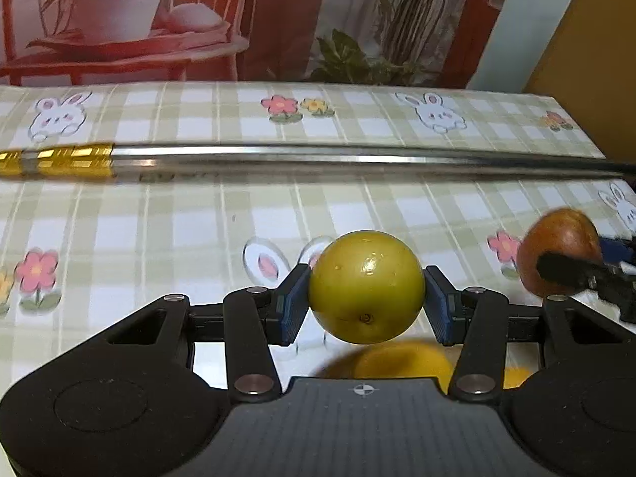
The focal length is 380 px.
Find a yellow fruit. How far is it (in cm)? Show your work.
Pixel: (367, 284)
Endpoints: (309, 287), (424, 287)
Span in pixels = 424 - 309 = 115 px
True span ~ 4.3 cm
Depth = focal length * true span / span in pixels = 380 * 4.3 / 115 = 14.2 cm
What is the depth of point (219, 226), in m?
0.280
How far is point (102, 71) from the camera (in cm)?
47.7
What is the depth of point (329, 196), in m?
0.335
